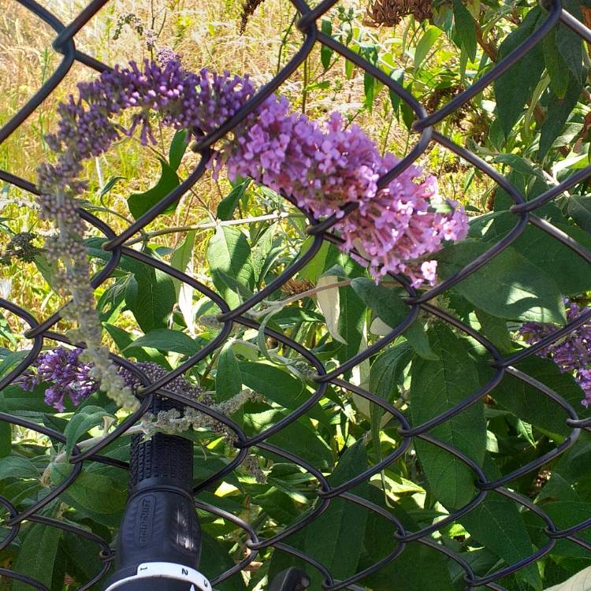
spatial distance the green leaf at (454,430) to the ribbed rubber grip at (161,457) (millimetres)	176
distance from camera to the lavender flower panicle at (253,154) (millimetres)	535
closest to lens, the ribbed rubber grip at (161,457) or the plant stem at (213,224)	ribbed rubber grip
